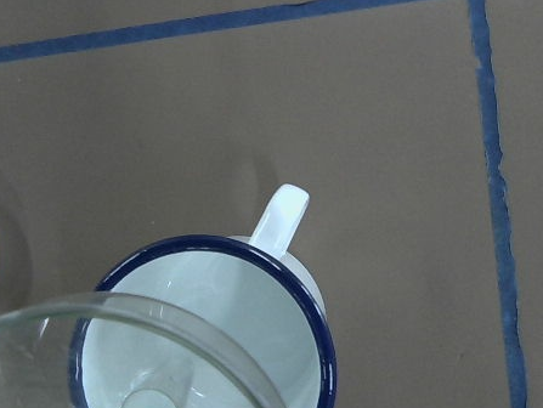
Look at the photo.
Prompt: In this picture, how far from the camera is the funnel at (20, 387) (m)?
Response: 0.217

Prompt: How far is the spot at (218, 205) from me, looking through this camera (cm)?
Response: 32.9

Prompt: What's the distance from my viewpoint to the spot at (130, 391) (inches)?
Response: 8.8

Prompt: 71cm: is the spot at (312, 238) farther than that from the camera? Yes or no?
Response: no

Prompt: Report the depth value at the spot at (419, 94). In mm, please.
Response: 314

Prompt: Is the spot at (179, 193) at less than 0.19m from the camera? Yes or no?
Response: no

